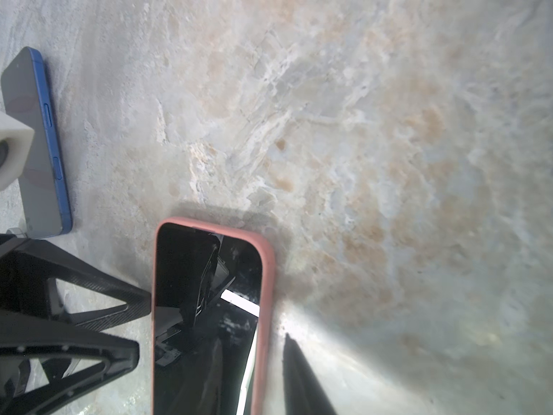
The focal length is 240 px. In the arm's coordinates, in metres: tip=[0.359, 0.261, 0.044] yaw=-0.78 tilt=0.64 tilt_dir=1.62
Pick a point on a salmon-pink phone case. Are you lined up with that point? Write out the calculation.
Salmon-pink phone case: at (259, 242)
Going straight down, the gripper lands at: (272, 326)
Error right in the image ~ -0.005 m
Error up in the image ~ 0.038 m
Image right, in the arm's axes = (cos(yaw), sin(yaw)) = (cos(-0.78), sin(-0.78)) = (0.711, -0.703)
Image up, in the arm's axes = (-sin(yaw), cos(yaw)) = (0.703, 0.711)
Move = error right * image right + error up * image up = -0.005 * (0.711, -0.703) + 0.038 * (0.703, 0.711) = (0.023, 0.031) m
Target = tip + move = (0.359, 0.261) + (0.023, 0.031) = (0.382, 0.292) m
Distance to move = sqrt(0.023**2 + 0.031**2) = 0.039 m
Lined up (within 0.02 m)? 0.039 >= 0.02, so no
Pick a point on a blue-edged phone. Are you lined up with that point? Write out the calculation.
Blue-edged phone: at (23, 81)
Going straight down, the gripper lands at: (272, 326)
Error right in the image ~ -0.227 m
Error up in the image ~ 0.153 m
Image right, in the arm's axes = (cos(yaw), sin(yaw)) = (cos(-0.78), sin(-0.78)) = (0.711, -0.703)
Image up, in the arm's axes = (-sin(yaw), cos(yaw)) = (0.703, 0.711)
Move = error right * image right + error up * image up = -0.227 * (0.711, -0.703) + 0.153 * (0.703, 0.711) = (-0.054, 0.268) m
Target = tip + move = (0.359, 0.261) + (-0.054, 0.268) = (0.305, 0.529) m
Distance to move = sqrt((-0.054)**2 + 0.268**2) = 0.273 m
Lined up (within 0.02 m)? 0.273 >= 0.02, so no
